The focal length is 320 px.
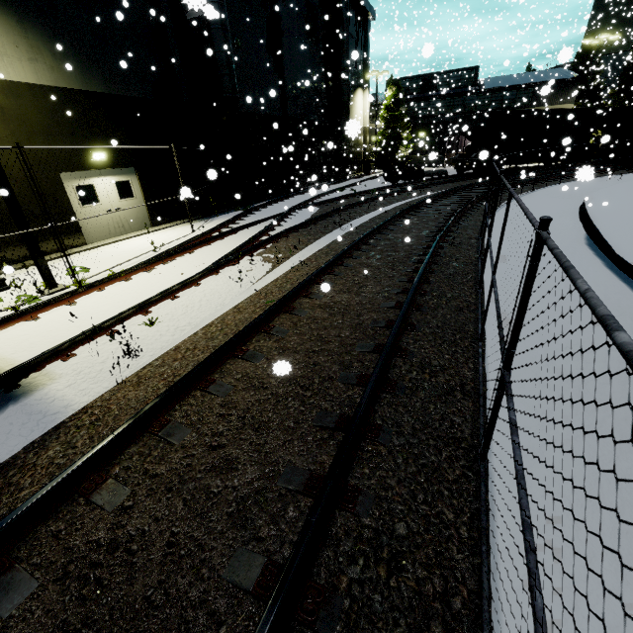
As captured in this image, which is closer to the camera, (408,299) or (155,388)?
(155,388)

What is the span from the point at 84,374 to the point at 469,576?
4.81m

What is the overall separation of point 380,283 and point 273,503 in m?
4.89

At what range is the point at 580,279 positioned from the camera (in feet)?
4.01

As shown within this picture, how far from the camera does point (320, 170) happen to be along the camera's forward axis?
29.4 metres

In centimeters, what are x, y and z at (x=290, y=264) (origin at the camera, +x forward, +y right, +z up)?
(855, -71, 140)

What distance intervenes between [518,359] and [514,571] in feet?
8.96

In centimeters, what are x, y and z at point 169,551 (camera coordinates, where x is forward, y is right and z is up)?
(229, -106, -170)

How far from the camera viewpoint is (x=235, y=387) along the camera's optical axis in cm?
388

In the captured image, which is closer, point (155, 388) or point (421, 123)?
point (155, 388)

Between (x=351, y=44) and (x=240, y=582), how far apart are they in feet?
139

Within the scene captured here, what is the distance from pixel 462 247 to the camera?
8.57 m

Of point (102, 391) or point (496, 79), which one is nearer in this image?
point (102, 391)

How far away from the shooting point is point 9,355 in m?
4.82

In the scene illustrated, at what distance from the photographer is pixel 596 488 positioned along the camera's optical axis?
2609mm

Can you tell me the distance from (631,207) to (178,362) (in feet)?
52.2

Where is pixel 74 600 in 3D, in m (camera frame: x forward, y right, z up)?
(2.06, -1.57, -1.85)

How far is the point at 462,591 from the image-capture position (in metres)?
2.05

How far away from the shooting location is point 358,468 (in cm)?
277

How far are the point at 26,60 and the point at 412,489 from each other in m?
15.0

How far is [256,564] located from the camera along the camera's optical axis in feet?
7.04

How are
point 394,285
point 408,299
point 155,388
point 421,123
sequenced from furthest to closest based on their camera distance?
point 421,123 > point 394,285 > point 408,299 > point 155,388

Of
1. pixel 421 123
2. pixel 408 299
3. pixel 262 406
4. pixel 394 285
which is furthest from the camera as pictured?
pixel 421 123
